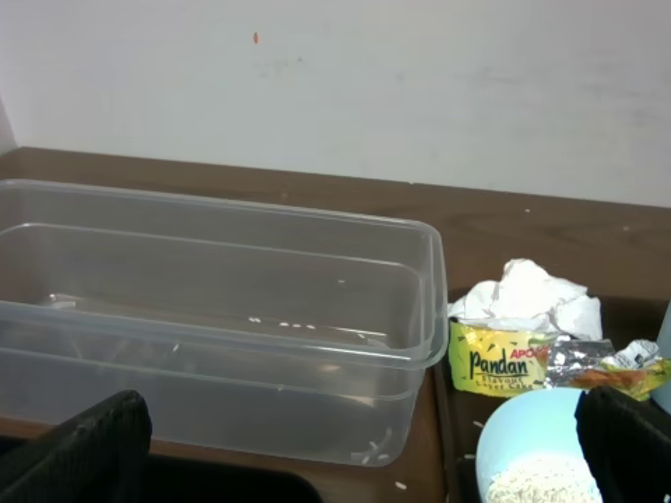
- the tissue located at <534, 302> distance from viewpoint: 35.3 cm
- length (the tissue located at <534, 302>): 10.4 cm
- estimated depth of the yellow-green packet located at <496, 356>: 32.2 cm
